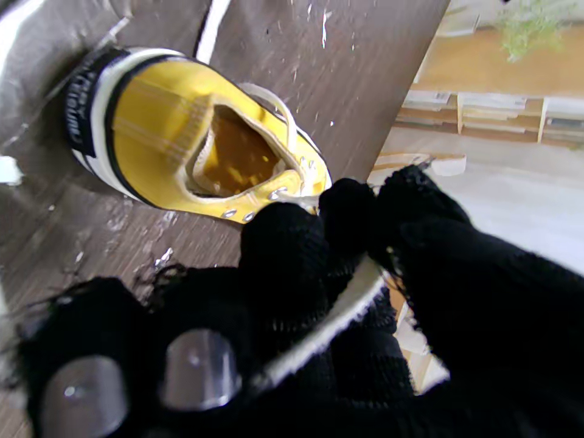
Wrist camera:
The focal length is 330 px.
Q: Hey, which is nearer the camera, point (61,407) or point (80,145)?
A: Point (61,407).
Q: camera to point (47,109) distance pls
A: Approximately 0.124m.
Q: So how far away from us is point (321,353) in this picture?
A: Approximately 0.072m.
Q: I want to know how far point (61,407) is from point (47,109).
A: Approximately 0.123m.
